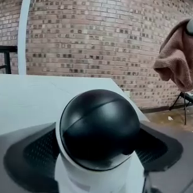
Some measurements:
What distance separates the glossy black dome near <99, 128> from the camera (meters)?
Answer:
0.08
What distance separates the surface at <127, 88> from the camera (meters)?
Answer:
1.29
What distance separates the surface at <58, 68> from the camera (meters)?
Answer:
1.08
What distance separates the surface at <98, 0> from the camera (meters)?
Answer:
0.75
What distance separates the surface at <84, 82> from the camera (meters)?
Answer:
0.45
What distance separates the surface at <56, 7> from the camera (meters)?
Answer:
0.74
